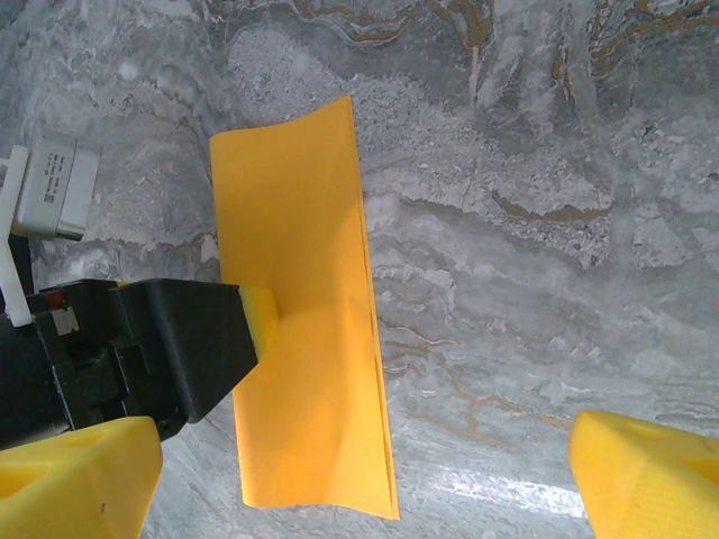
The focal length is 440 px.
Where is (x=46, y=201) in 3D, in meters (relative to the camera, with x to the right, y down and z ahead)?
(-0.121, -0.026, 0.167)

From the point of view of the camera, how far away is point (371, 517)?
207 millimetres

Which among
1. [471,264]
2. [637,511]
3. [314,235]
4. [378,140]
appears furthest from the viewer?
[314,235]

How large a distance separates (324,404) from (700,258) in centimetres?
16.8

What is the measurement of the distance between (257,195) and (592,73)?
17.2 centimetres

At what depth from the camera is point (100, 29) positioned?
37.4 cm

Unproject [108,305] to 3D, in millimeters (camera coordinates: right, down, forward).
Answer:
(-102, 15, 176)

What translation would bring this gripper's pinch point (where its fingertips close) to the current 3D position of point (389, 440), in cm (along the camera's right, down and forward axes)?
(1.2, 4.2, 10.5)

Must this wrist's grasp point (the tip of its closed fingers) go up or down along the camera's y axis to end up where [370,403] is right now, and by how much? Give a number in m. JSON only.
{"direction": "down", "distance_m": 0.027}

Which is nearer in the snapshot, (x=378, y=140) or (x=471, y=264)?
(x=471, y=264)

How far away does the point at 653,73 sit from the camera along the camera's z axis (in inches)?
5.21

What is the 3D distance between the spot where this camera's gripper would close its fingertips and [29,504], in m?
0.06

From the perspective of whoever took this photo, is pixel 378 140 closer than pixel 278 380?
Yes

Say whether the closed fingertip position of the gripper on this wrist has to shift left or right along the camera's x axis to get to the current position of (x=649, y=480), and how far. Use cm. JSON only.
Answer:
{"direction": "right", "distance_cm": 4.6}

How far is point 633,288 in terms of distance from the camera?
0.451ft

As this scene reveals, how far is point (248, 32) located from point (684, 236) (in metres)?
0.24

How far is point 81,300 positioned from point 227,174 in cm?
11.5

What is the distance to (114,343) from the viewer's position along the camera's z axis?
16.7cm

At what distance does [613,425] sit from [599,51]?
0.12 m

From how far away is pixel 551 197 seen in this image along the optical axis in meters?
0.15

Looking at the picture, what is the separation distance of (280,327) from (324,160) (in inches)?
3.63

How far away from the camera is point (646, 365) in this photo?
0.14 meters

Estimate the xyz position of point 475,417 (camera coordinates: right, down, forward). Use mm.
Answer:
(45, 58, 172)

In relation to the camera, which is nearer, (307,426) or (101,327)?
(101,327)

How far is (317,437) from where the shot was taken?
0.743ft

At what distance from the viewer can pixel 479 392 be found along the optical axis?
0.561 feet

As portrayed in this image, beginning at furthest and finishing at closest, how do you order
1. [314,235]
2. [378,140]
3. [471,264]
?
[314,235], [378,140], [471,264]
